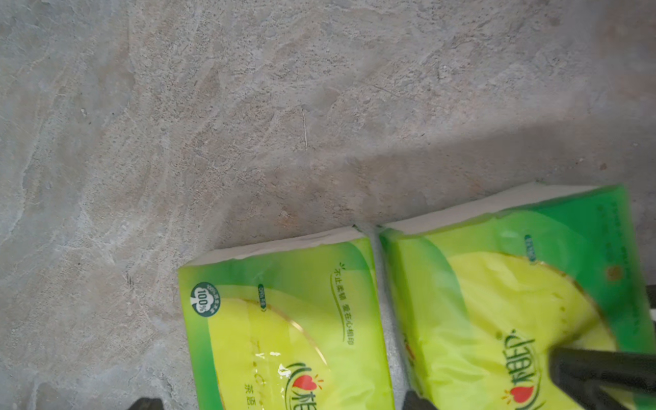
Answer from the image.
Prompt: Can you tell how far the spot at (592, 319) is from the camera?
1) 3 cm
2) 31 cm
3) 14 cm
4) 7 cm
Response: 3

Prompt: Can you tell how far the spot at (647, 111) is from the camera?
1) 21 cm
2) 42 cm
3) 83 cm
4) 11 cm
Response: 1

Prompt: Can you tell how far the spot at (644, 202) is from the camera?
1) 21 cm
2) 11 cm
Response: 1

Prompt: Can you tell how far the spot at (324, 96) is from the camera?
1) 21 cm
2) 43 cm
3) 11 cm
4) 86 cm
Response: 1

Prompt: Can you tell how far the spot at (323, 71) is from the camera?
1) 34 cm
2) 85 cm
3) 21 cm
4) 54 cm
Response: 3

